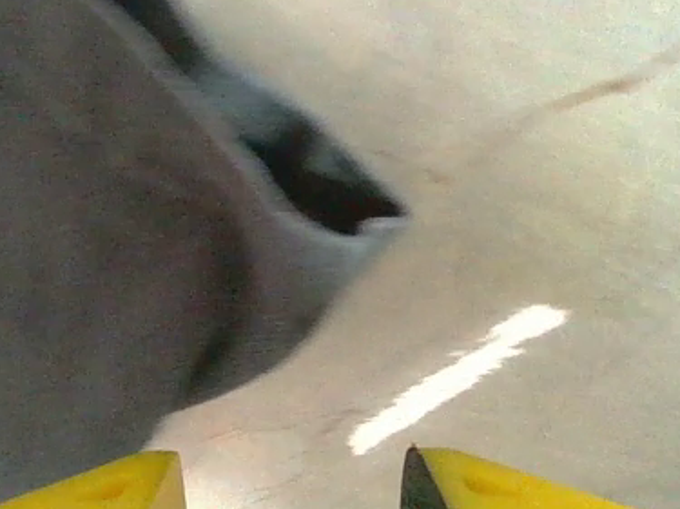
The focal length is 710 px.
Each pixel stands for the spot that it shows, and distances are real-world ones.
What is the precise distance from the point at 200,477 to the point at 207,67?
0.284ft

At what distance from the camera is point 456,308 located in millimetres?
117

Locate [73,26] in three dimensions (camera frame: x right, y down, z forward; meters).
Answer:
(-0.042, -0.036, 0.107)

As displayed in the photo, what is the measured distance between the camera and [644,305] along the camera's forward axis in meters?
0.109

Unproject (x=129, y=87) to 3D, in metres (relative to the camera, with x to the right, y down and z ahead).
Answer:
(-0.033, -0.026, 0.108)

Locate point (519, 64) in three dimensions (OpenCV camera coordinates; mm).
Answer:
(24, -26, 98)

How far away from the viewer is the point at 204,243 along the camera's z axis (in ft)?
0.385

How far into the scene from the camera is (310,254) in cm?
11.2

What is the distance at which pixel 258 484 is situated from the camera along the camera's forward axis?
0.146m

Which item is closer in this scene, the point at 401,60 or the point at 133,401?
the point at 401,60

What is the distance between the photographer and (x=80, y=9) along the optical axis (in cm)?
10.6

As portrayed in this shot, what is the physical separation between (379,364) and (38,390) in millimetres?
70

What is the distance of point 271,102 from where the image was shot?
10.9 centimetres

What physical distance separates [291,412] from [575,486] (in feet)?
0.168

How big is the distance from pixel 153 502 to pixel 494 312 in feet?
0.204

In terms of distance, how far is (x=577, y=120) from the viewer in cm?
10.0

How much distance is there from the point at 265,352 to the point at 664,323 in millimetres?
62

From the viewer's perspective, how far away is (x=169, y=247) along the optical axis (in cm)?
12.0

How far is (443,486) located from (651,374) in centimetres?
5.1

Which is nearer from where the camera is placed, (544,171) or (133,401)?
(544,171)

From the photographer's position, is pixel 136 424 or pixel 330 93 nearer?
pixel 330 93
